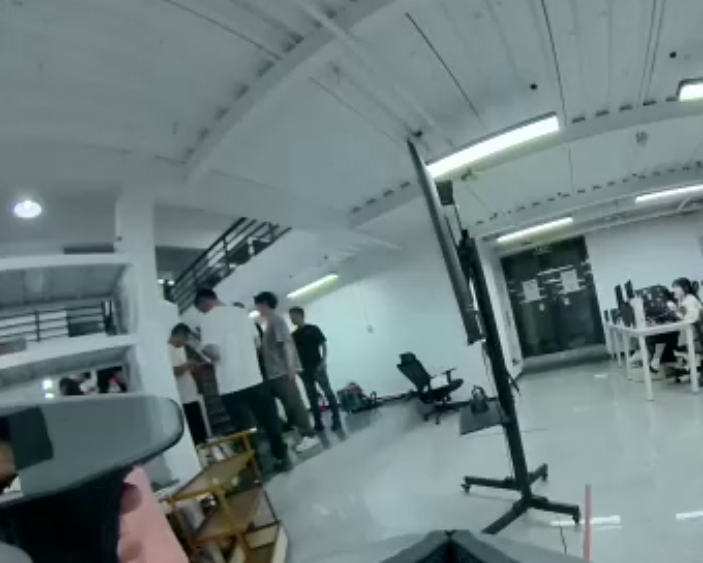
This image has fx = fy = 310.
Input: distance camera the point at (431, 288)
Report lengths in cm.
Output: ~472 centimeters
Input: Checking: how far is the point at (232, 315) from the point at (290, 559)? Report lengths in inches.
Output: ~73 inches
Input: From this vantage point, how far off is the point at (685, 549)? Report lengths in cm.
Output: ~44 centimeters
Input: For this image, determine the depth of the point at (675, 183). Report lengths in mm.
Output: ~3152 millimeters
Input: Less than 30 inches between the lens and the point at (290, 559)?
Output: no
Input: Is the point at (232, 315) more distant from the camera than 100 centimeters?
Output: yes
